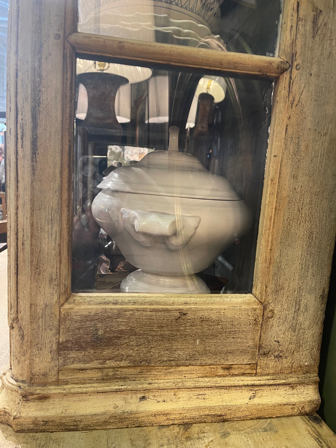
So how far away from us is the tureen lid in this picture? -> 604mm
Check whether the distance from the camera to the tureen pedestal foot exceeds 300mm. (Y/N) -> Y
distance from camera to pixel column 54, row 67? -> 510mm
